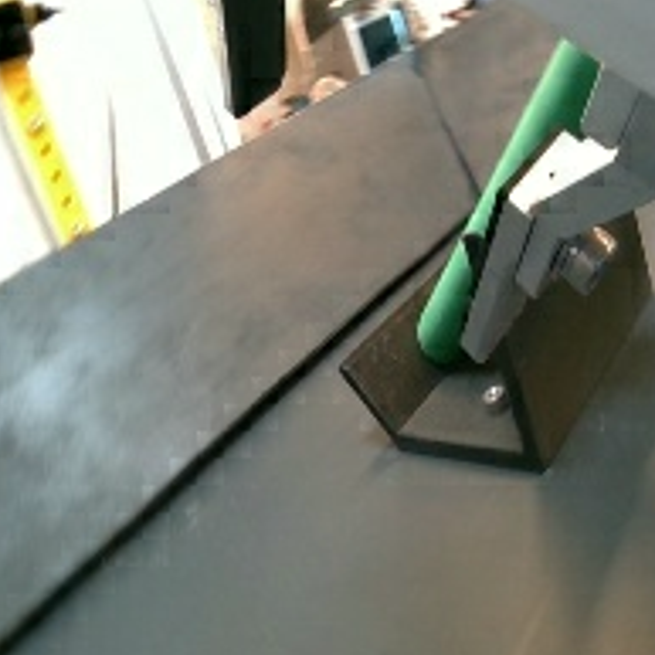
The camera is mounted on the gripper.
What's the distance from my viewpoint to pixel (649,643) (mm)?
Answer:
The depth is 138 mm.
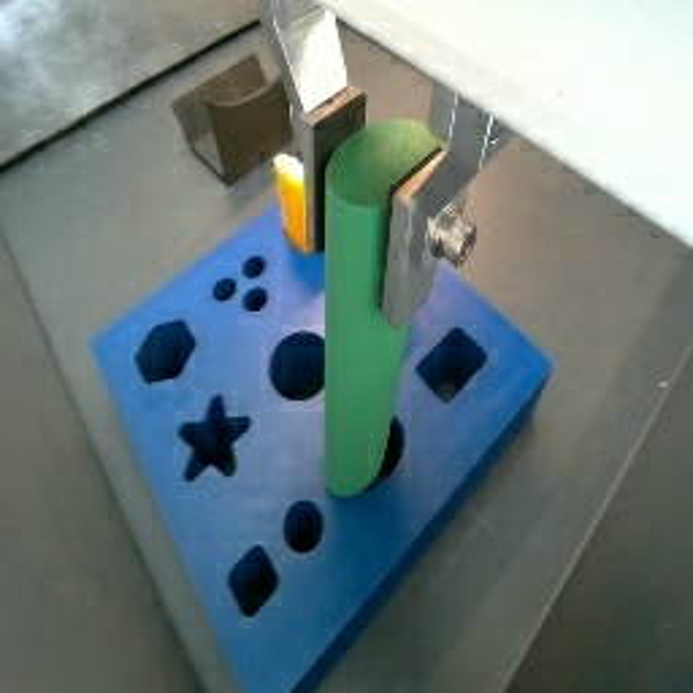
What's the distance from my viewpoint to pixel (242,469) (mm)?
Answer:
The depth is 252 mm.
